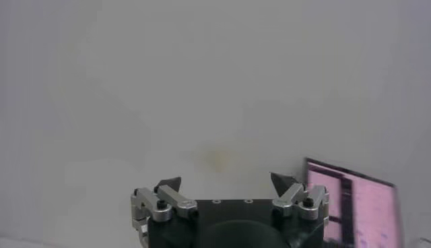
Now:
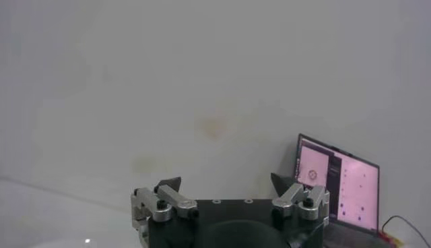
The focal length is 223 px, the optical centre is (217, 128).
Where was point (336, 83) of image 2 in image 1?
[338, 101]
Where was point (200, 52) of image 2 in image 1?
[194, 81]
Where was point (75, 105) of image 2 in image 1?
[66, 146]
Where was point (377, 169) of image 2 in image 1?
[392, 188]
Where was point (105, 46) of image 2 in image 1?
[96, 84]
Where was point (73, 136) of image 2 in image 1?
[65, 180]
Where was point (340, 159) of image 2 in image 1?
[350, 180]
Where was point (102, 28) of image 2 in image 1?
[92, 66]
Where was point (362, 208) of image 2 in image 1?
[382, 234]
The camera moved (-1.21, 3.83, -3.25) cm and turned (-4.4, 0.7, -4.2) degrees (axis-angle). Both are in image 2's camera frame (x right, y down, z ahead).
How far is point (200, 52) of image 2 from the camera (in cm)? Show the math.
In image 1: (194, 81)
Lens distortion: small
Without the rotation = (194, 81) rotated by (4.4, -0.7, 4.2) degrees = (195, 61)
Disparity in y = 61 - 52 = 9 px, too small to triangulate
Depth ~ 66.9 cm
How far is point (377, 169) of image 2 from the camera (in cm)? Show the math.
In image 1: (392, 188)
Lens distortion: small
Without the rotation = (392, 188) rotated by (4.4, -0.7, 4.2) degrees = (380, 182)
Disparity in y = 182 - 169 = 13 px
Pixels from centre = 182 - 128 = 54 px
Depth = (focal length * move down - pixels from centre * move ahead) / disparity = (223 * 3.83 - 54 * (-3.25)) / 13 = (854.09 - (-175.5)) / 13 = 1029.59 / 13 = 79.2 cm
